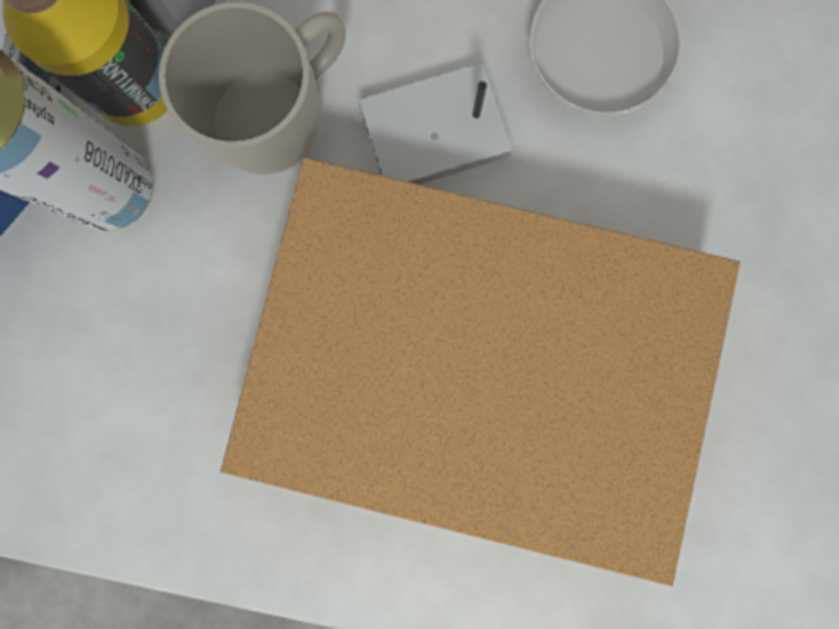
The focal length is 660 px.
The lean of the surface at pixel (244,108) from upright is 90°.
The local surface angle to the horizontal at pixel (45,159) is 90°.
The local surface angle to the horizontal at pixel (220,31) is 89°.
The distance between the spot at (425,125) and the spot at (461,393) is 16.0 centimeters.
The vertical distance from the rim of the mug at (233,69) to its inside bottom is 6.3 centimeters.
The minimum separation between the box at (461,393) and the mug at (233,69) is 1.3 centimeters.
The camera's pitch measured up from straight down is 5°.
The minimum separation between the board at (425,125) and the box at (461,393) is 0.4 centimeters.
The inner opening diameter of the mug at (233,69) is 7.0 centimeters.
